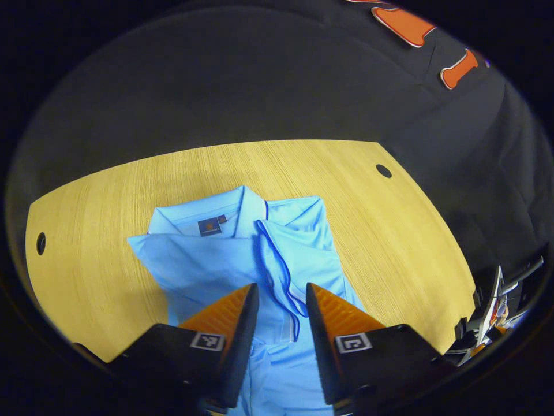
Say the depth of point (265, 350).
14.9 centimetres
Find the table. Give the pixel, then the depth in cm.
(377, 231), 29.8 centimetres
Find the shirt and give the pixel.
(238, 254)
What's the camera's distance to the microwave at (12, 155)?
not in frame
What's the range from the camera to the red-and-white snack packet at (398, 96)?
red-and-white snack packet not visible
